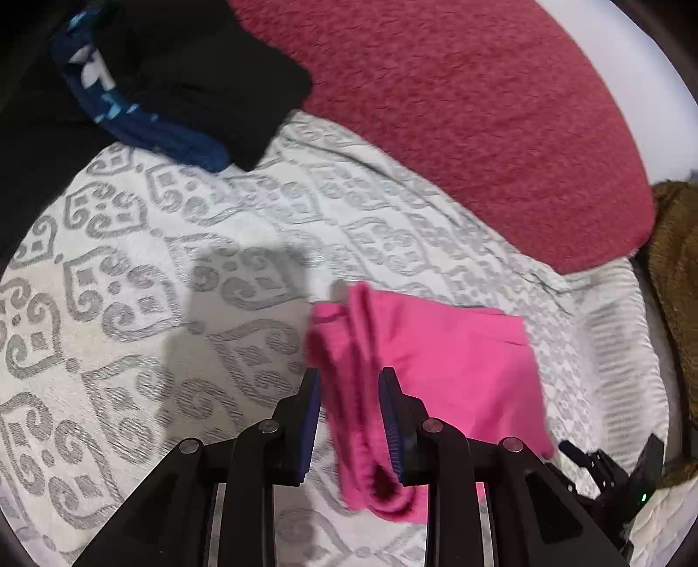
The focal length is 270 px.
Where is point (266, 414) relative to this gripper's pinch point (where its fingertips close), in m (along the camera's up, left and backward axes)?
(-0.034, 0.051, -0.020)

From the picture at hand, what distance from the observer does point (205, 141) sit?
20.0 cm

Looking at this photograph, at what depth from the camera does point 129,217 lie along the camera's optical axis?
15.9 cm

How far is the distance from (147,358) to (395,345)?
0.164m

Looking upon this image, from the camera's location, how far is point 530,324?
1.316 feet

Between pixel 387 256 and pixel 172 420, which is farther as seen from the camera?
pixel 387 256

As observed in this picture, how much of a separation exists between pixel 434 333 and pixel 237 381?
150 mm

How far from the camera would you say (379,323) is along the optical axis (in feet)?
0.591

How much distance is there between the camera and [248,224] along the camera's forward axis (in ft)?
0.685

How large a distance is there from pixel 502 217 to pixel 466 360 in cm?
36.0

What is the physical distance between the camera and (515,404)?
21.7 cm

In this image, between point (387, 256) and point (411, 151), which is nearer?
point (387, 256)

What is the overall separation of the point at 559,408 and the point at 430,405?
37.8 cm

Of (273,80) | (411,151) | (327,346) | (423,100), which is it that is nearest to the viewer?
(327,346)

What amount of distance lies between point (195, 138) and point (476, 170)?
0.409 m

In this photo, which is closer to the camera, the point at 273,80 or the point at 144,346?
the point at 144,346

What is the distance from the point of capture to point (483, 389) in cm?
21.0

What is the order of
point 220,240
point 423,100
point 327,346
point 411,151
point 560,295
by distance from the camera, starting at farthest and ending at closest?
point 560,295 → point 411,151 → point 423,100 → point 220,240 → point 327,346

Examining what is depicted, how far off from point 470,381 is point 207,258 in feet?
0.780

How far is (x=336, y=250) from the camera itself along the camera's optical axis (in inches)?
10.41

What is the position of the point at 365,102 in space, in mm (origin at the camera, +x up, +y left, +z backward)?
(295, -22, -312)

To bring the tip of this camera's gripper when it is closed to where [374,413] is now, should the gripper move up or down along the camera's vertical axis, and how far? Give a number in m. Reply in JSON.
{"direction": "down", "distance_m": 0.029}

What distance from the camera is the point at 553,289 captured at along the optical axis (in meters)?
0.536

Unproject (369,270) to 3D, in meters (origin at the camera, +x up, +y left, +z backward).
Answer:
(0.034, -0.019, -0.274)

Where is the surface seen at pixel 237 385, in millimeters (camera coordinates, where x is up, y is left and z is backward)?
(-51, 70, -150)

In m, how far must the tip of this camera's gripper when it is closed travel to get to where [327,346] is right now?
0.040

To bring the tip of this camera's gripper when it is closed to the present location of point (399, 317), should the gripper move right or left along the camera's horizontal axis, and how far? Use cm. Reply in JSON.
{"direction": "right", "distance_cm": 3.7}
